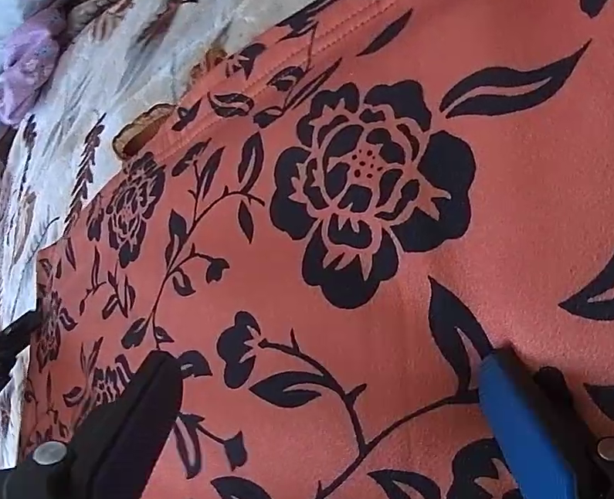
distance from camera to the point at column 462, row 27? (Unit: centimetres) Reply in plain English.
The camera sees the point at column 462, row 27 at a depth of 13.0 cm.

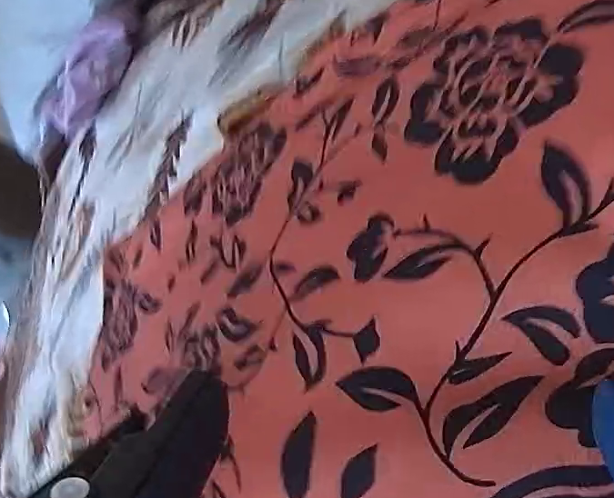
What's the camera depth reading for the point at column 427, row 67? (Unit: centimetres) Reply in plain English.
The estimated depth of the point at column 427, row 67 from the camera is 23.0 cm.

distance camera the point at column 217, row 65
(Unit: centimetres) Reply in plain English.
In this image, the depth of the point at column 217, row 65 is roughly 52.2 cm.

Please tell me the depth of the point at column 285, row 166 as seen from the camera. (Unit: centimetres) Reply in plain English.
The image puts the point at column 285, row 166 at a depth of 29.6 cm.

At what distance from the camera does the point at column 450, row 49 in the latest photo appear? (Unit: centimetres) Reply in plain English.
From where the picture was taken, the point at column 450, row 49 in the latest photo is about 22.0 cm away.

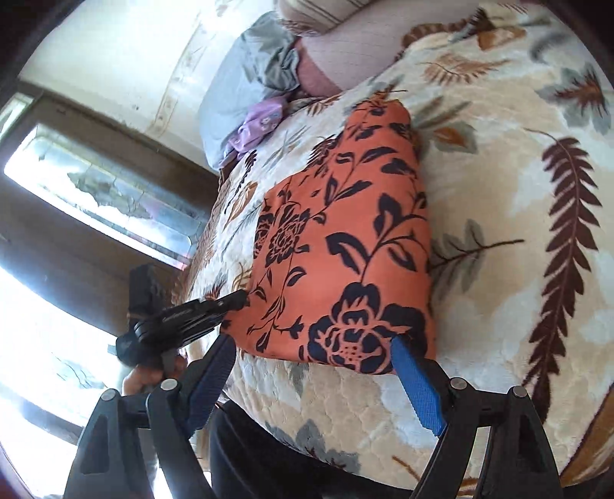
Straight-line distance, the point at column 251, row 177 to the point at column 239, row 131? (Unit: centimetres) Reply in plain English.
The segment joining the point at column 251, row 177 and the point at column 239, row 131 has a length of 22.6 cm.

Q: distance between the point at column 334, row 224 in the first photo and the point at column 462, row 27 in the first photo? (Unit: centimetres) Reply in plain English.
distance from the point at column 334, row 224 in the first photo to the point at column 462, row 27 in the first photo is roughly 7.5 cm

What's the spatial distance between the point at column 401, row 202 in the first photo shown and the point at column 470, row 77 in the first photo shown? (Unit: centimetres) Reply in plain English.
Measured in 3D, the distance from the point at column 401, row 202 in the first photo shown to the point at column 470, row 77 in the first photo shown is 4.2 cm.

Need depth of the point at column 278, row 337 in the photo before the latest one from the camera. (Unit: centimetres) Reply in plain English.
The point at column 278, row 337 in the photo before the latest one lies at roughly 23.8 cm from the camera.

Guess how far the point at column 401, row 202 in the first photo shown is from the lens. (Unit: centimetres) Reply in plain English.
The distance between the lens and the point at column 401, row 202 in the first photo shown is 13.4 cm.

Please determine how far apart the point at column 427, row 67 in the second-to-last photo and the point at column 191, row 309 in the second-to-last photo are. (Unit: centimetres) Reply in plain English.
Measured in 3D, the distance from the point at column 427, row 67 in the second-to-last photo to the point at column 191, row 309 in the second-to-last photo is 19.2 cm.

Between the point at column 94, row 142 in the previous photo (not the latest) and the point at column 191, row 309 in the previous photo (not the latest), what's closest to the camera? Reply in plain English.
In the comparison between the point at column 94, row 142 in the previous photo (not the latest) and the point at column 191, row 309 in the previous photo (not the latest), the closer to the camera is the point at column 191, row 309 in the previous photo (not the latest).

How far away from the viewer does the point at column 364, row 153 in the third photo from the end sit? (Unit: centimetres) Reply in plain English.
The distance from the camera to the point at column 364, row 153 in the third photo from the end is 14.8 cm.

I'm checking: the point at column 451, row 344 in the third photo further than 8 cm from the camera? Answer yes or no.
Yes.

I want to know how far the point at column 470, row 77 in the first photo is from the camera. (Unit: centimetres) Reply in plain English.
The point at column 470, row 77 in the first photo has a depth from the camera of 12.4 cm.

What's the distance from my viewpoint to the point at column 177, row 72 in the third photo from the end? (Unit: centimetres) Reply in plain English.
Relative to the camera, the point at column 177, row 72 in the third photo from the end sits at a depth of 32.6 cm.

